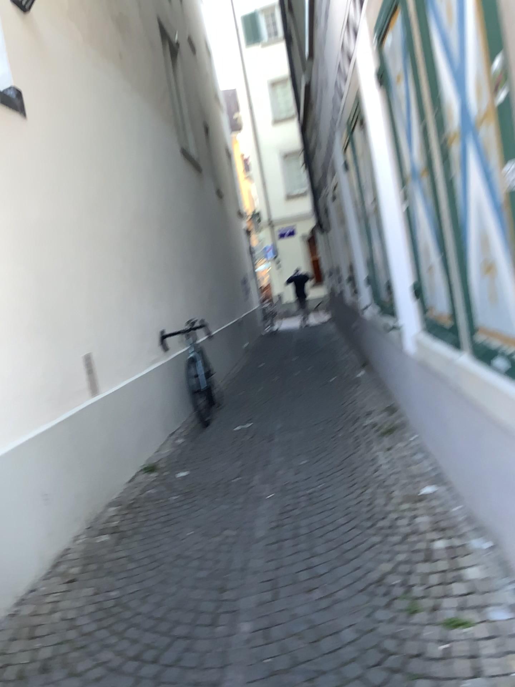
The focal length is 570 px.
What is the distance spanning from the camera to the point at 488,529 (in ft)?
7.62

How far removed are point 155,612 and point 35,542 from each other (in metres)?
0.79

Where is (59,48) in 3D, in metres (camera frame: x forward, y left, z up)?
(4.20, 1.45, 2.12)

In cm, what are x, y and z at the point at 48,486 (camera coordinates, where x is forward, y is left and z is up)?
(298, 109, -78)

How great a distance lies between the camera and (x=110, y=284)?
4.52m

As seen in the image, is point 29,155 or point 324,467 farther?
point 324,467

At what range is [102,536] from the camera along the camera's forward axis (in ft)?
10.3

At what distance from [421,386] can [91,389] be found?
2140mm

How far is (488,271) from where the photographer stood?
1771 millimetres

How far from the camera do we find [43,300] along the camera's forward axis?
3.34m

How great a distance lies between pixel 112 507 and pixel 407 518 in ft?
6.00

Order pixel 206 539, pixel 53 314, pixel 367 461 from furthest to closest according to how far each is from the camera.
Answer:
pixel 367 461 → pixel 53 314 → pixel 206 539

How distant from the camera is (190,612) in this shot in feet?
7.56

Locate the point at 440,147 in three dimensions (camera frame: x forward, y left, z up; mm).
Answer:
(2010, -648, 664)

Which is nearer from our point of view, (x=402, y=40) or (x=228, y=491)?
(x=402, y=40)

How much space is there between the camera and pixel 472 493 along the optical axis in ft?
8.29

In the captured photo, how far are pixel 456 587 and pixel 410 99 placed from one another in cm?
189

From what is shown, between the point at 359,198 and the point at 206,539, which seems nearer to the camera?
the point at 206,539

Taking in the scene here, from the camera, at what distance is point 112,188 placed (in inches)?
193

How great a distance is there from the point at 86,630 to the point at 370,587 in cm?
113

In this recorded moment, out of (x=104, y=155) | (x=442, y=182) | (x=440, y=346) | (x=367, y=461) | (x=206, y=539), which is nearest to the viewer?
(x=442, y=182)

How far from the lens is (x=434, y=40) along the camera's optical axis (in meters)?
1.82

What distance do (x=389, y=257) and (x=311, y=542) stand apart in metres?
1.81
